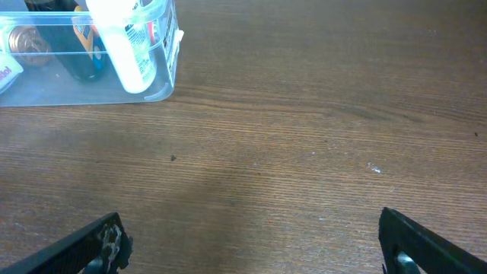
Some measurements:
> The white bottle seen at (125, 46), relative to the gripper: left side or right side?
left
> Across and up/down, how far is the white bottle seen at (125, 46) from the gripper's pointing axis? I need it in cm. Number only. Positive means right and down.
(-9.2, -5.5)
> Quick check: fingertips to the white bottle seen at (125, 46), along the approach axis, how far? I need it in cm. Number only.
13.2
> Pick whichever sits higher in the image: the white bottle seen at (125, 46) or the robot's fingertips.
the white bottle seen at (125, 46)
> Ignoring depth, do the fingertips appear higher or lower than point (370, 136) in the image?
lower
